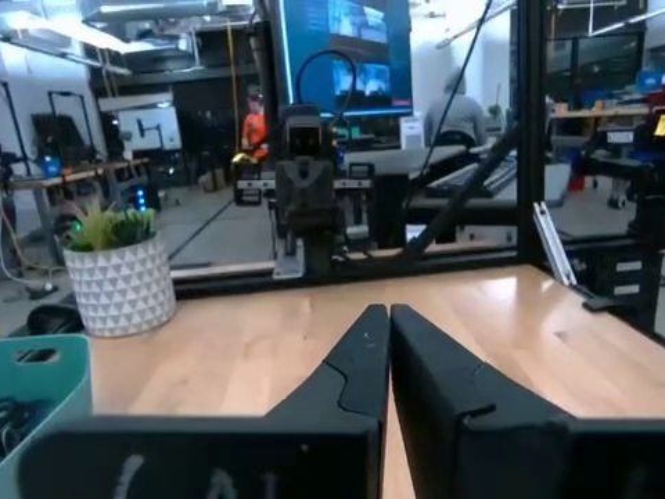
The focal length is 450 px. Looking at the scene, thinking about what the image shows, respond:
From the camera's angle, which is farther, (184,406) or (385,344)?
(184,406)

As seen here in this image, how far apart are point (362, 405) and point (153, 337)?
613 mm

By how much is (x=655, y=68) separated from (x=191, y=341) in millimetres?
6076

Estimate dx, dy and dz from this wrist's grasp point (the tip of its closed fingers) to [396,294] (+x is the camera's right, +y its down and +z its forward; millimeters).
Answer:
(85, 48, 571)

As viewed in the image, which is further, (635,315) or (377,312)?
(635,315)

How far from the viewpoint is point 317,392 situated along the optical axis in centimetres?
6.4

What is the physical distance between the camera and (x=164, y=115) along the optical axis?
223.79 inches

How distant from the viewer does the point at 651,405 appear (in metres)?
0.372

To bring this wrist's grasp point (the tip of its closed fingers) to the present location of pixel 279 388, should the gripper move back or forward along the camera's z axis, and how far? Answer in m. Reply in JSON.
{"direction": "forward", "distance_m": 0.354}

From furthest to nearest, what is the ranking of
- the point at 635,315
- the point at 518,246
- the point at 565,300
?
the point at 518,246
the point at 565,300
the point at 635,315

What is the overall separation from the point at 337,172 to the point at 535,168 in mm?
352

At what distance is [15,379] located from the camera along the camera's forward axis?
0.450 metres

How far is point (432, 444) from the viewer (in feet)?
0.225

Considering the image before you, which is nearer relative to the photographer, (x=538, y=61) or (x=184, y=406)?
(x=184, y=406)

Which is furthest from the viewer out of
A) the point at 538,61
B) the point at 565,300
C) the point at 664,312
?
the point at 664,312

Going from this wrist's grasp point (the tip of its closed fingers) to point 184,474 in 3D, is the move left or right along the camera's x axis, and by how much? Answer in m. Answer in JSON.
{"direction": "left", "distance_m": 0.025}

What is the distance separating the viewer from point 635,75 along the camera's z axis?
4.995 meters

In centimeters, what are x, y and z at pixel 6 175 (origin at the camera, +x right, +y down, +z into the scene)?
(-290.0, -65.9, 403.4)

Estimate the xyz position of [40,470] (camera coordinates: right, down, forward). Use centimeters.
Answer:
(-2.4, 1.8, 3.6)

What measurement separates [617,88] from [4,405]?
6.308m

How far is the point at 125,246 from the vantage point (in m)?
0.610

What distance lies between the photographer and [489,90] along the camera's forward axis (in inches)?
197.42

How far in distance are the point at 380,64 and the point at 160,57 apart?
502.0 centimetres

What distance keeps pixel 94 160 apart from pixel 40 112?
71.4 centimetres

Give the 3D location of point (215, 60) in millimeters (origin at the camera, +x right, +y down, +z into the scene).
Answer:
(-1449, -2342, 5597)

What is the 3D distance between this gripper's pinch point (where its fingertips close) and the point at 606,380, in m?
0.406

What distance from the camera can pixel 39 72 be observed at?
16.663 feet
